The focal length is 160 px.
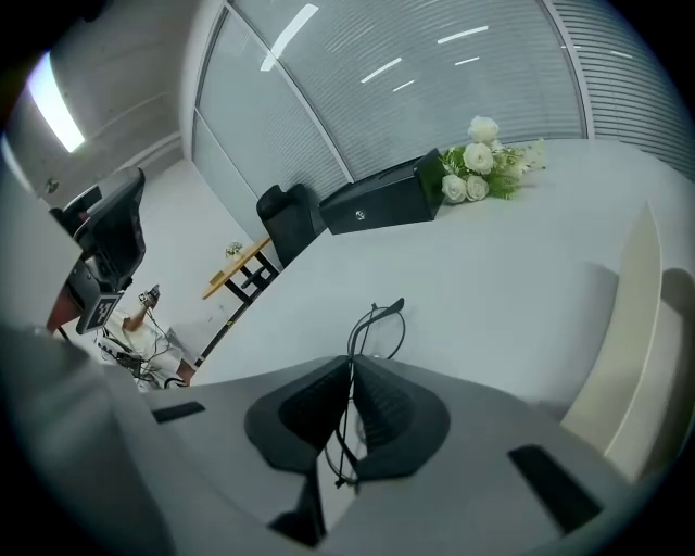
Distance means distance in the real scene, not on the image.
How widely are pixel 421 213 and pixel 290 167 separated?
1.11 m

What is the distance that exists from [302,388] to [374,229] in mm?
274

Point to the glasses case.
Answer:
[641, 325]

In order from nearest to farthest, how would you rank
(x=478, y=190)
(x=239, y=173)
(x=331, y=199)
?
(x=478, y=190), (x=331, y=199), (x=239, y=173)

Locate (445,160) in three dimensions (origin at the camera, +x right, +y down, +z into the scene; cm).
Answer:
(15.6, -18.9, 21.2)

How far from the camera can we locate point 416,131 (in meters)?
0.51

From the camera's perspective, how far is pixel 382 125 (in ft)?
1.80

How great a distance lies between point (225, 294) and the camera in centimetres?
212.5

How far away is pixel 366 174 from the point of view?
0.77m

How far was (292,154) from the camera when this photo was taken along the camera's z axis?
869 mm

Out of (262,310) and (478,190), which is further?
(262,310)

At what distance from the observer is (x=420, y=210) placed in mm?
213

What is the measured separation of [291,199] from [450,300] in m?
1.17

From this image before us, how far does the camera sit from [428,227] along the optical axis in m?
0.21

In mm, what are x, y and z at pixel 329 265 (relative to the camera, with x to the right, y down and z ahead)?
(-35, -18, 276)

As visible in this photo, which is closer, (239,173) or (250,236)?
(239,173)

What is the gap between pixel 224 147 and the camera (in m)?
1.05

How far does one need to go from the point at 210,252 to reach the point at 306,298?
2.62 m
